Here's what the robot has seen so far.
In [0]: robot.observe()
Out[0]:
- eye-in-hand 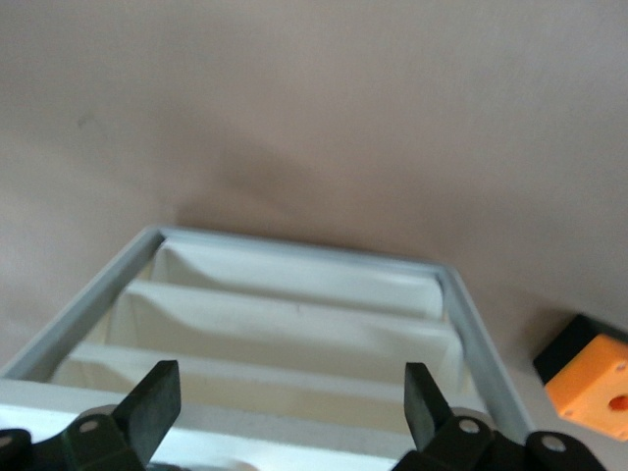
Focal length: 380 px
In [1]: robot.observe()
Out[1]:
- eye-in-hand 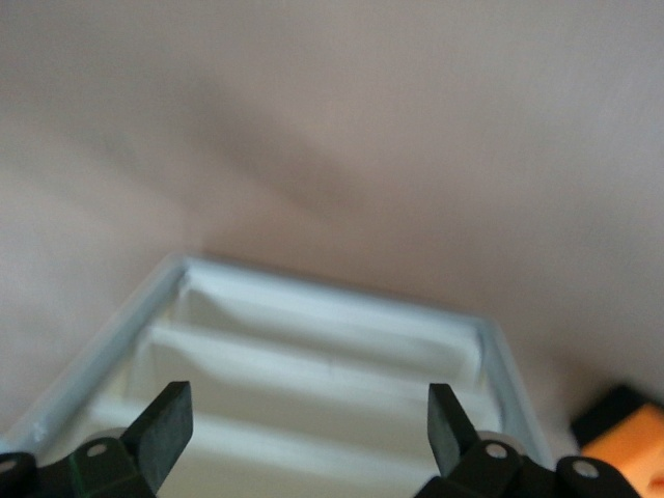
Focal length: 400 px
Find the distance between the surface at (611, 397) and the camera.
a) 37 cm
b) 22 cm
a
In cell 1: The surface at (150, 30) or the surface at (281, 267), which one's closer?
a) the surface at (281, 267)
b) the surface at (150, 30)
b
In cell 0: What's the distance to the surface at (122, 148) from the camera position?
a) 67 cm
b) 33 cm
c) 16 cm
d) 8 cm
b
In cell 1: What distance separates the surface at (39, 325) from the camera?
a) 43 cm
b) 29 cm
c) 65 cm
a
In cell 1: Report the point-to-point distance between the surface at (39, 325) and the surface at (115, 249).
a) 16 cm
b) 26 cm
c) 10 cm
a
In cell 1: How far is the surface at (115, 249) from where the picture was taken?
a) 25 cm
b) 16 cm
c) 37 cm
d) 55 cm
c
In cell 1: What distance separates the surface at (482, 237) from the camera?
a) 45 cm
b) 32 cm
b
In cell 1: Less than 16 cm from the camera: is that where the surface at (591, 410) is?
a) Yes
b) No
b
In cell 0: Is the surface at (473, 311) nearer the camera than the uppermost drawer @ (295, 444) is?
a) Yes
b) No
b
